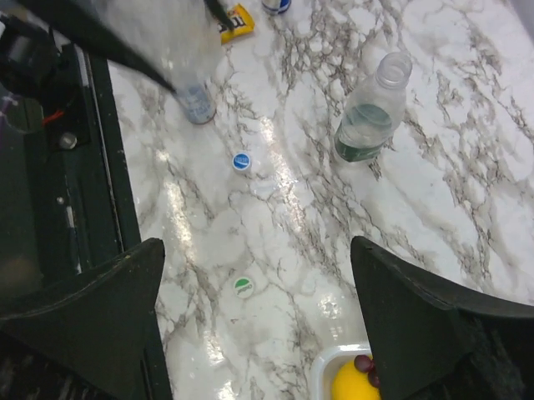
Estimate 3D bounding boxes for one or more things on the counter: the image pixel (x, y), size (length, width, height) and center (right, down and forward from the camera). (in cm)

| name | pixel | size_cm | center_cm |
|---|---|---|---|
| clear plastic bottle | [375, 109] | [5.5, 5.2, 22.4] | [11.6, -8.2, 40.6] |

